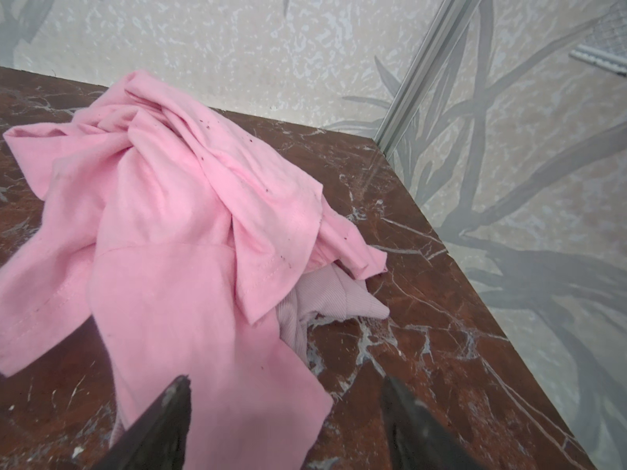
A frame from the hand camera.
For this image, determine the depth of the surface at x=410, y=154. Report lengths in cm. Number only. 51
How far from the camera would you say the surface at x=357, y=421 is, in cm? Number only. 18
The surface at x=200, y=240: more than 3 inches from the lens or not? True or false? True
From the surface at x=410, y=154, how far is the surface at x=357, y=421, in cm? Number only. 44
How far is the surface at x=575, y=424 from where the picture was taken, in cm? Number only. 29
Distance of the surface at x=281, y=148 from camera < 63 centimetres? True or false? True
